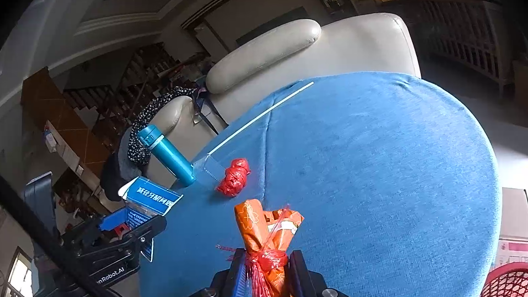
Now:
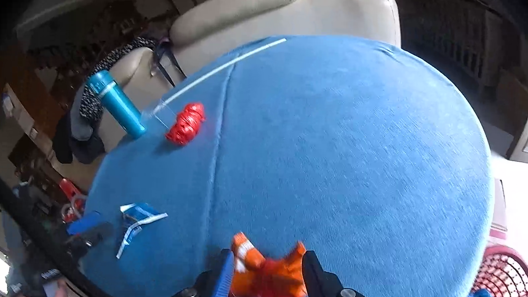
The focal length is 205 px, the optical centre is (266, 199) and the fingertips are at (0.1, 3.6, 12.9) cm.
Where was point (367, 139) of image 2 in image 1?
[384, 184]
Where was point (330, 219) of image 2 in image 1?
[350, 258]
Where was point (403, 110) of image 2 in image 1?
[416, 149]
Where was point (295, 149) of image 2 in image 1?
[324, 199]
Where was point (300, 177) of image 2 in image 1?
[328, 224]
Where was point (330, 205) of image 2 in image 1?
[351, 247]
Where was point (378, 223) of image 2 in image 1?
[389, 259]
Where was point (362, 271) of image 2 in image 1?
out of view
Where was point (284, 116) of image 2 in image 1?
[315, 168]
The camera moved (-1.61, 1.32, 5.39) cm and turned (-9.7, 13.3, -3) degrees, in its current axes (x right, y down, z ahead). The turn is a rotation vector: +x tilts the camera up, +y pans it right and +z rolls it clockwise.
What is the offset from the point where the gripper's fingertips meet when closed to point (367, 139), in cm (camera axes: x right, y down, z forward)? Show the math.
In image 1: (384, 184)
Lens distortion: too large to triangulate
Depth by eye ≈ 20.0 cm
Right of the camera ≈ 11.2 cm
Down from the camera ≈ -6.7 cm
From the fingertips = (right, down, depth) − fingertips = (11.2, -6.7, 20.0) − (0.1, 3.6, 12.9) = (11.1, -10.3, 7.1) cm
Is that point where the fingertips would close? no
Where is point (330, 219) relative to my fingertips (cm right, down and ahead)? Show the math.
In image 1: (350, 258)
Lens distortion: too large to triangulate
Depth by eye ≈ 16.8 cm
Right of the camera ≈ 5.4 cm
Down from the camera ≈ 1.7 cm
From the fingertips = (right, down, depth) − fingertips = (5.4, 1.7, 16.8) − (0.1, 3.6, 12.9) = (5.3, -1.9, 3.9) cm
Is that point where the fingertips would close? no
